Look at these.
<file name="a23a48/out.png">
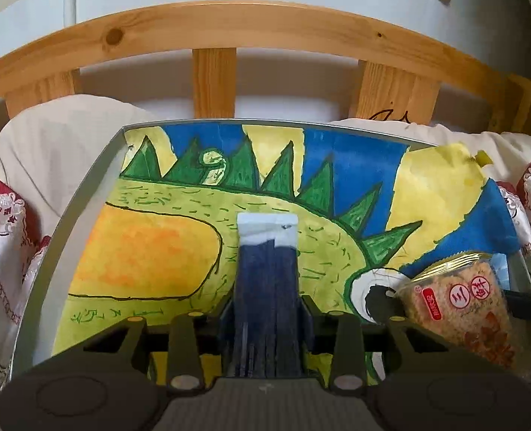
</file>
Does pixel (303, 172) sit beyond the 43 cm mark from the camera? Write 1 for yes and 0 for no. 0
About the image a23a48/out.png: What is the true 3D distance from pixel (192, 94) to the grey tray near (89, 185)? 15.4 cm.
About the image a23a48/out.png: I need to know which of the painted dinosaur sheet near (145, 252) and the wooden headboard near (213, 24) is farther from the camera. The wooden headboard.
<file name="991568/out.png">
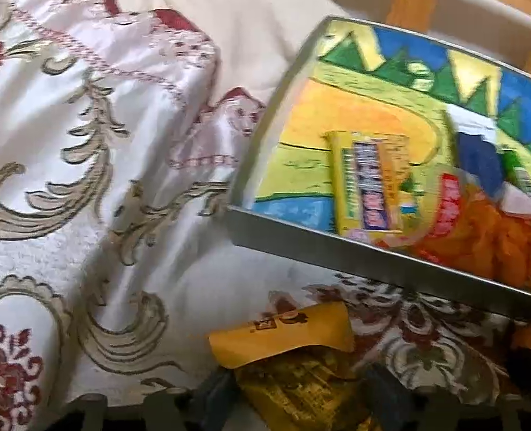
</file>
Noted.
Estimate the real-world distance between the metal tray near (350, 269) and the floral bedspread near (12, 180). 17.9 cm.
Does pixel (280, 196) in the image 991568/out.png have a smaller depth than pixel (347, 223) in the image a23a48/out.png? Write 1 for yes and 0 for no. 0
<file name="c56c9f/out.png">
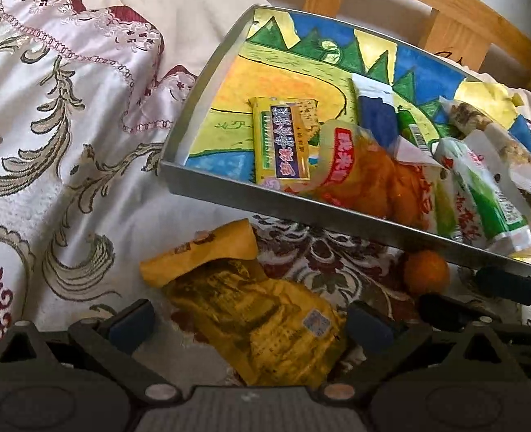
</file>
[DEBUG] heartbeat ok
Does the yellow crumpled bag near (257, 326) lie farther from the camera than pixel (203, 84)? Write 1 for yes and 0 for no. 0
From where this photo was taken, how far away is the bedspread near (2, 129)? 13.4 cm.
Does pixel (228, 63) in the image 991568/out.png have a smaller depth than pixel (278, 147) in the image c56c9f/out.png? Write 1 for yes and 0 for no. 0
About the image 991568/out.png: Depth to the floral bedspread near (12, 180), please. 15.8 cm.
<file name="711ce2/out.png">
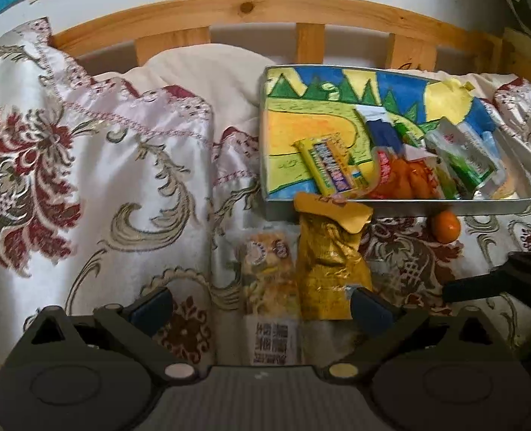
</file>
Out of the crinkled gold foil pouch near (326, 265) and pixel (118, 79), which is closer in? The crinkled gold foil pouch near (326, 265).
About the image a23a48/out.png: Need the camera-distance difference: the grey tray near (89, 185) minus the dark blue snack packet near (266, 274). 4.1 cm.
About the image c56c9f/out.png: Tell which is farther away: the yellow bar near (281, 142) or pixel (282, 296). The yellow bar near (281, 142).
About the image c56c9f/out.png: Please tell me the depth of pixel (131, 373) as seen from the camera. 6.2 cm.
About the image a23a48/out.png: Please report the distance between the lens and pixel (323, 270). 18.3 cm.
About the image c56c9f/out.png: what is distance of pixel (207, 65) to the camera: 22.5 cm.
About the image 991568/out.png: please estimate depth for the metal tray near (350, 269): 19.9 cm.
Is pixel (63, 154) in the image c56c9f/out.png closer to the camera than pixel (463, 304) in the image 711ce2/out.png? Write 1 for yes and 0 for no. 1
